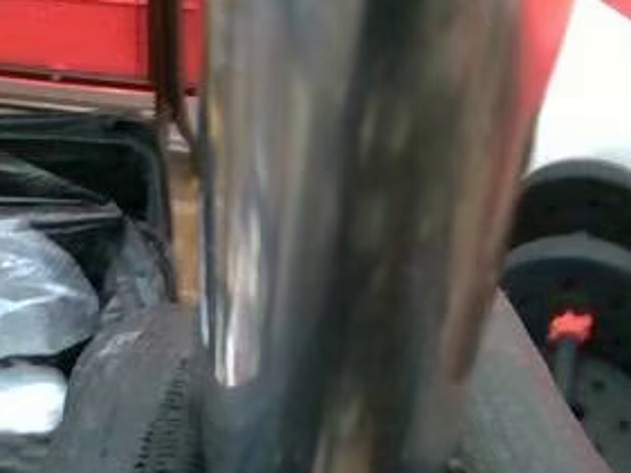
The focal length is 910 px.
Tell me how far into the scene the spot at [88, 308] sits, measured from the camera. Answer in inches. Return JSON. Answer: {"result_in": 35}
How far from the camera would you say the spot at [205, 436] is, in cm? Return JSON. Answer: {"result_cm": 6}
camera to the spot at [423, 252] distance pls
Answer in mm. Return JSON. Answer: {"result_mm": 57}
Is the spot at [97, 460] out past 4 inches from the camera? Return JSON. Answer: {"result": false}
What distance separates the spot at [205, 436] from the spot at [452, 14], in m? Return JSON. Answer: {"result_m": 0.03}
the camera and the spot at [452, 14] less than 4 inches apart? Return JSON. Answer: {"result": true}
